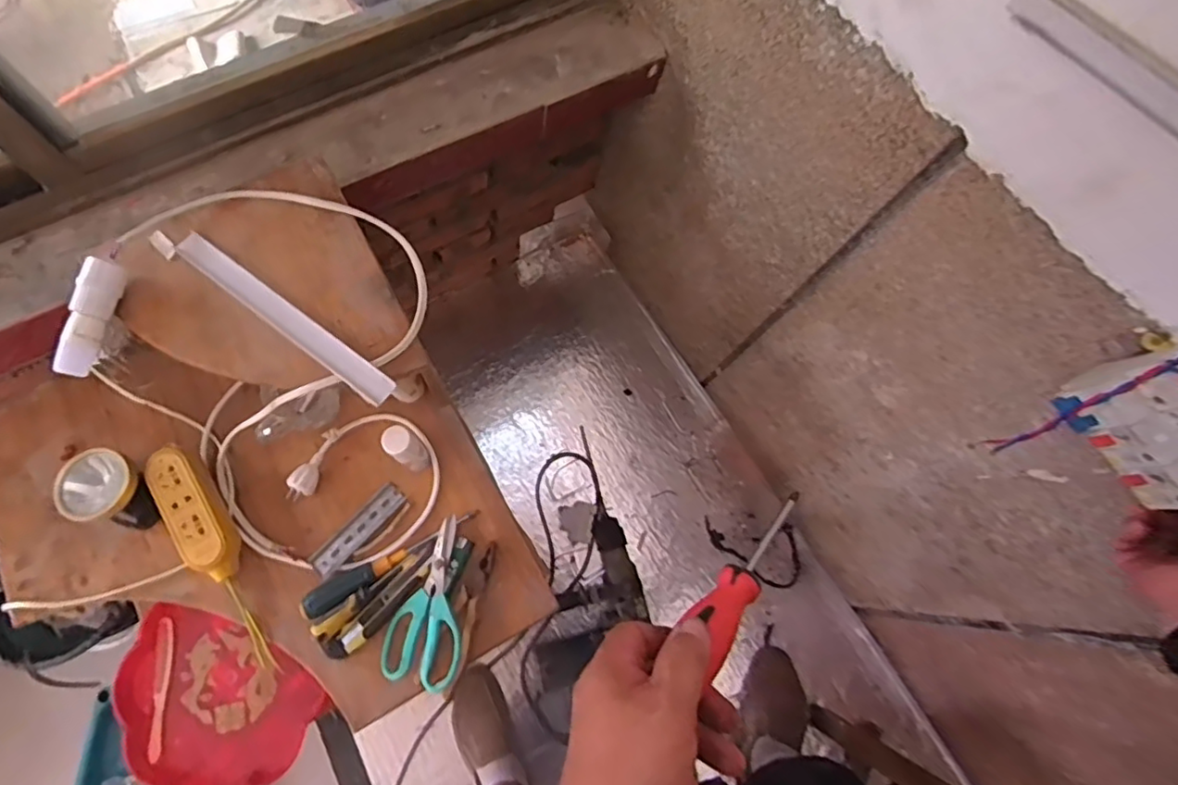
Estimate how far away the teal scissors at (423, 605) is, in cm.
68.9
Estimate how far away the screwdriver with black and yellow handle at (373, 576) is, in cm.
71.7
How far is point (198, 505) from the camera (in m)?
0.70
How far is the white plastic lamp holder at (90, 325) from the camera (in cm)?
61.4
